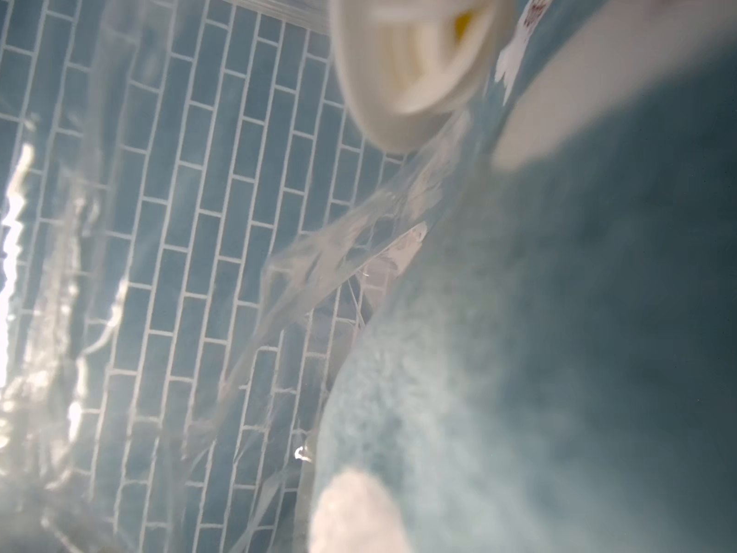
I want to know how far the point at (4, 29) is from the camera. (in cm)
42.5 cm
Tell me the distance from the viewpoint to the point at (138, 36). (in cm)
47.0 cm
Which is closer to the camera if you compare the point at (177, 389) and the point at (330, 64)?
the point at (177, 389)
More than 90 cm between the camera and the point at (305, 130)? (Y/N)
N
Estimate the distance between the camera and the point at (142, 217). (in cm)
46.8 cm
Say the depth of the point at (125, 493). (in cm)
45.8 cm
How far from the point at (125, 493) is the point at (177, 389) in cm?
16.7 cm
